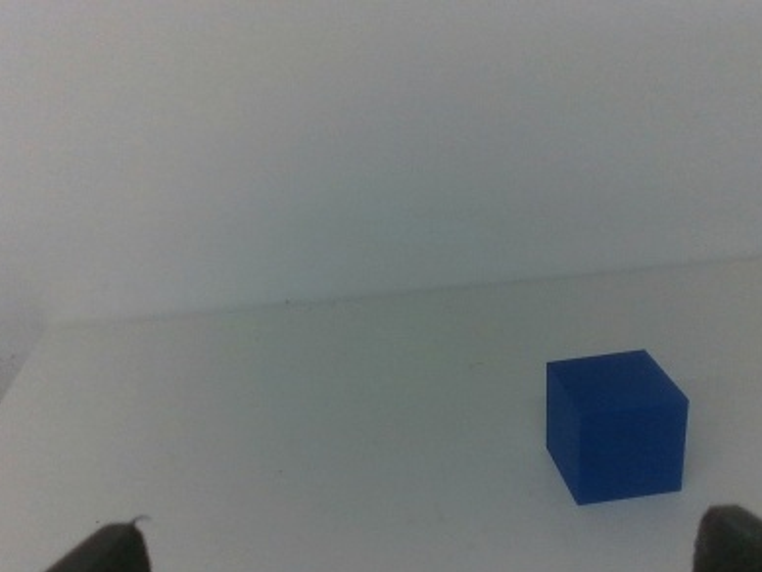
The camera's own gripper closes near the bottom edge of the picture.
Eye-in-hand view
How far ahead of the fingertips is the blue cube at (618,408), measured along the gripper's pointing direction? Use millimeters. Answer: approx. 250mm
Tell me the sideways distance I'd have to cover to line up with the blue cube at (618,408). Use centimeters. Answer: right by 9.4cm
